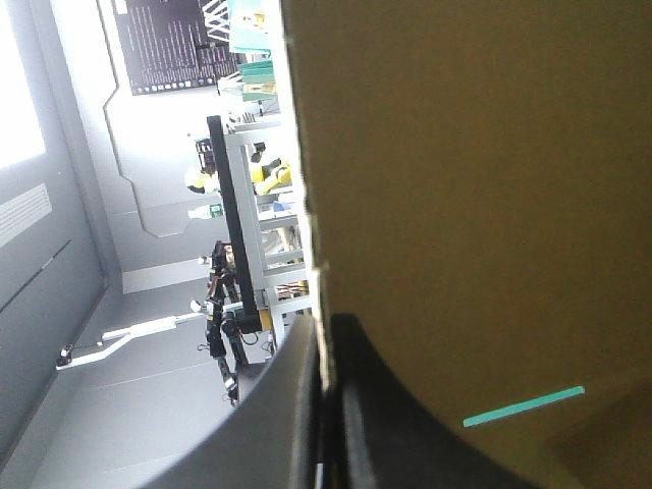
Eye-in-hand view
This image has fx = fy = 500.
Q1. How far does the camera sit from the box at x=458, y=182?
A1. 0.169 meters

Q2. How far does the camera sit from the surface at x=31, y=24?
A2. 4.434 meters

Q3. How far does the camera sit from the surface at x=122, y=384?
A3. 3.976 meters

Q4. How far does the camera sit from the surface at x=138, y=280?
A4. 5.298 meters

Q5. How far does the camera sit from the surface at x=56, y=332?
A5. 4.241 meters

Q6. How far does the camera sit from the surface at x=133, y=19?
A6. 4.477 meters

